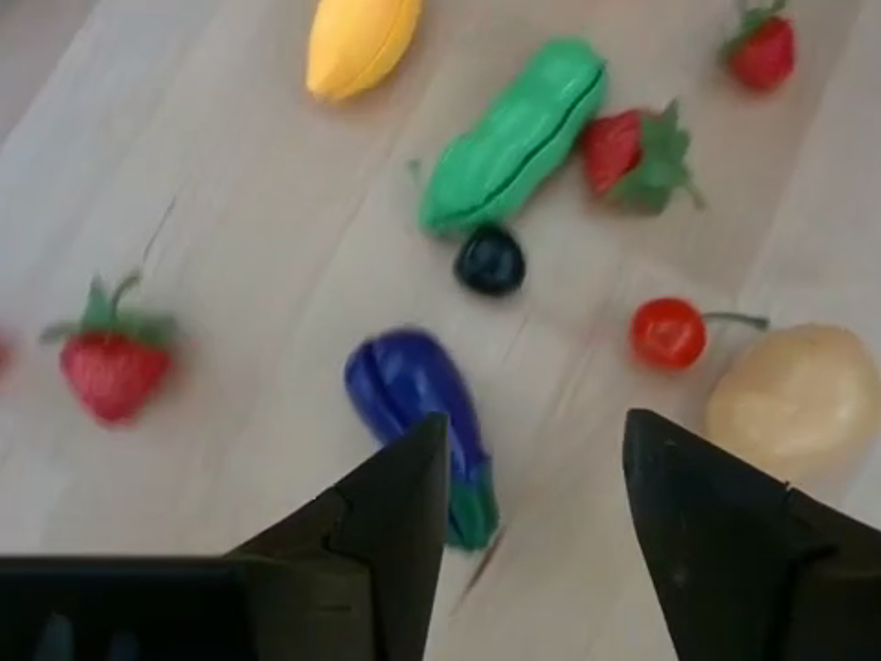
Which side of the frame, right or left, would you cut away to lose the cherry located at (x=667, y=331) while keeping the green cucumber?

Right

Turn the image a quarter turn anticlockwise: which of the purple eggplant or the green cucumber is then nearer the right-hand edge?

The purple eggplant

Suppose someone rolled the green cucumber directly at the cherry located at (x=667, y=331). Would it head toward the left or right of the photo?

Right

